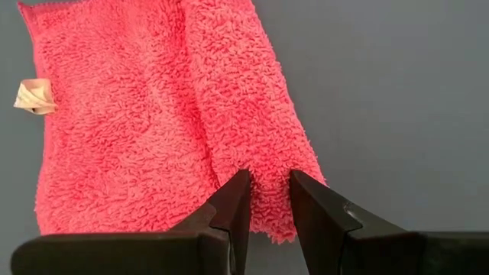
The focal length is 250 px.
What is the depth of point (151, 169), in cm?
12.5
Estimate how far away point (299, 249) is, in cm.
11.8
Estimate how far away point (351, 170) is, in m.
0.123
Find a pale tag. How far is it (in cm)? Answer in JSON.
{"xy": [34, 96], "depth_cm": 13.3}
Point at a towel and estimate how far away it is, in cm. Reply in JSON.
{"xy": [169, 114], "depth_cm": 13.1}
